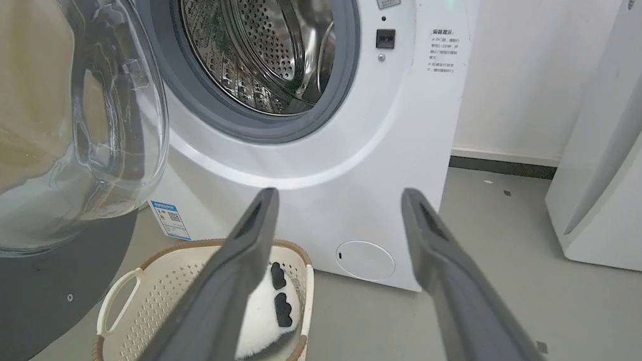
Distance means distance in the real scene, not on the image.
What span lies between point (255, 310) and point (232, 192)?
0.217 metres

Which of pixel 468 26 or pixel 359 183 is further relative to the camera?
pixel 359 183

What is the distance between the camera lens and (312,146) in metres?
0.496

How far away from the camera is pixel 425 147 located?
1.358 feet

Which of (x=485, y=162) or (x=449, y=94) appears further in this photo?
(x=485, y=162)

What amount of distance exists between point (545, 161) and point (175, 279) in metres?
0.984

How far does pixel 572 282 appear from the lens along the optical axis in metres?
0.613

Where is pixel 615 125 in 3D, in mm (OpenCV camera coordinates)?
(513, -95, 507)

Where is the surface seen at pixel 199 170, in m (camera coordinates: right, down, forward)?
(-0.225, -0.020, 0.585)

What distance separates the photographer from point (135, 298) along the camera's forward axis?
1.645 feet

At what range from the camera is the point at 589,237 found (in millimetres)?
594

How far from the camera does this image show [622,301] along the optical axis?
0.565m

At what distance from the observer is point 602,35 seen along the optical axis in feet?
2.151

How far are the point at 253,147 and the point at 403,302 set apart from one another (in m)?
0.415

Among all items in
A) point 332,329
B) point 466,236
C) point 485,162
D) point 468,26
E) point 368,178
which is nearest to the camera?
point 468,26

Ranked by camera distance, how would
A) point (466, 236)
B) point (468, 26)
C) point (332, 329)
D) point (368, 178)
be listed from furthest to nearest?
point (466, 236) → point (332, 329) → point (368, 178) → point (468, 26)

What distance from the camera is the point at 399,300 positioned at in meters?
0.616

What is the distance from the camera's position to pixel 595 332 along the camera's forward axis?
20.73 inches

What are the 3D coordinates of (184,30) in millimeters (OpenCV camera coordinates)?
(-232, -255, 532)

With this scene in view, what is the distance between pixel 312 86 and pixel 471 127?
476 millimetres

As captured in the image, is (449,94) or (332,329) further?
(332,329)

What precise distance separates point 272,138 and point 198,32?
0.854 ft

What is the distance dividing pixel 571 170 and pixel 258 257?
81.1 centimetres
